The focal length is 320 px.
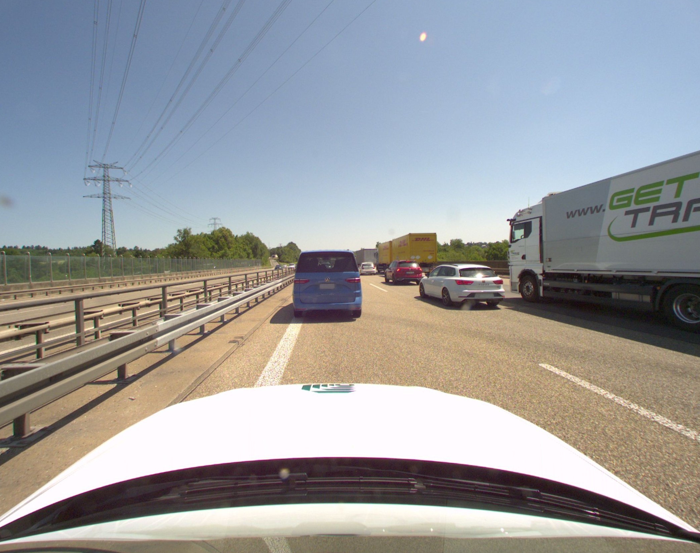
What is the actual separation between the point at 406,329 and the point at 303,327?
2.39 metres

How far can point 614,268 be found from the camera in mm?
8868

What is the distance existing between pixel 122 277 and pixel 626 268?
4351 cm

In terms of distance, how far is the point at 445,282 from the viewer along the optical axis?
11380mm

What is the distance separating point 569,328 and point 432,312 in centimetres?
332

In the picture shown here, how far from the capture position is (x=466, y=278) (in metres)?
10.7

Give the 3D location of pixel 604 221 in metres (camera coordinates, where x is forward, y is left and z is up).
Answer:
(9.08, -6.68, 1.45)

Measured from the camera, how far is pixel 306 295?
845 cm

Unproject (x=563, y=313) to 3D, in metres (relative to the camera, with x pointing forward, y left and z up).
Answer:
(9.60, -5.88, -1.01)

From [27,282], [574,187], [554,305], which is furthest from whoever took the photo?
[27,282]

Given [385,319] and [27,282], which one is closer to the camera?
[385,319]

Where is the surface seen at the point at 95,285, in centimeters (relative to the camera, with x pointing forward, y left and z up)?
(3003, 2533, -91)

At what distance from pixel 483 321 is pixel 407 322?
1.93 m

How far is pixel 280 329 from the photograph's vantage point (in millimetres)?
7399

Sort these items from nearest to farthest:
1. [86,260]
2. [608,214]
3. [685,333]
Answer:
[685,333], [608,214], [86,260]

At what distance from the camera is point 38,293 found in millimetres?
24851

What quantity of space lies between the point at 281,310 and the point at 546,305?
8.58 metres

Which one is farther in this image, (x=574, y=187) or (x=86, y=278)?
(x=86, y=278)

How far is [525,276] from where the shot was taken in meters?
12.5

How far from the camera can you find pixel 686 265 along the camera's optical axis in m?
7.29

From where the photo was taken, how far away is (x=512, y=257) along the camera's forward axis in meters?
13.4

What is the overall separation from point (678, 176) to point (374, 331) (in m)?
7.16
